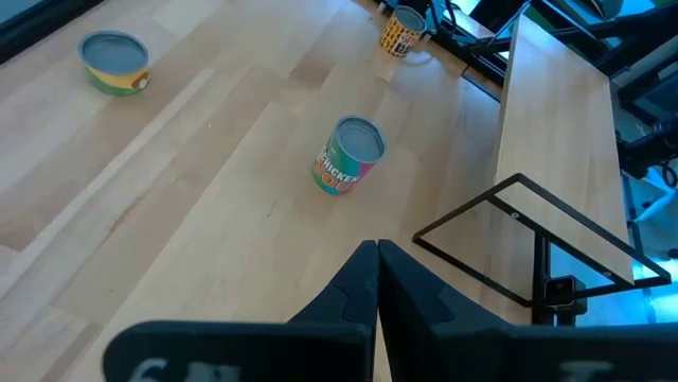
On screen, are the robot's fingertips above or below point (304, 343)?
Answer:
above
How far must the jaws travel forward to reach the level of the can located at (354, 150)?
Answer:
about 286 millimeters
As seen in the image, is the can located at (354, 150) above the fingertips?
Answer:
yes
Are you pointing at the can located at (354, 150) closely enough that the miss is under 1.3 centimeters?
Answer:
no
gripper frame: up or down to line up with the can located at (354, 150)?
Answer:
down
